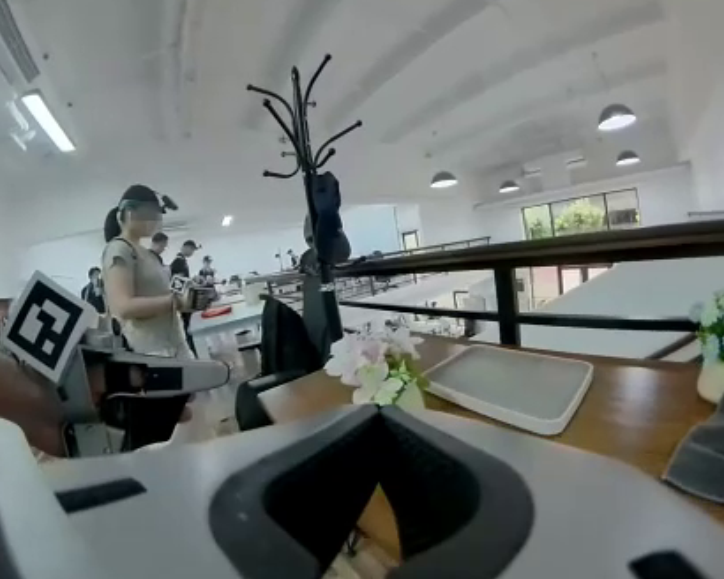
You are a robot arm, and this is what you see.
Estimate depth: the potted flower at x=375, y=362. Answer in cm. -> 39.6 cm.
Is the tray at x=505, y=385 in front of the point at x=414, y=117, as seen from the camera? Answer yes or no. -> Yes.
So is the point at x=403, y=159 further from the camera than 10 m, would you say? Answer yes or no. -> No.
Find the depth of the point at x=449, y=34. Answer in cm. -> 235.3 cm.
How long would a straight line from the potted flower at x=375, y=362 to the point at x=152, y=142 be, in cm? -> 490.6 cm.
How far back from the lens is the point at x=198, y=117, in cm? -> 310.0 cm.
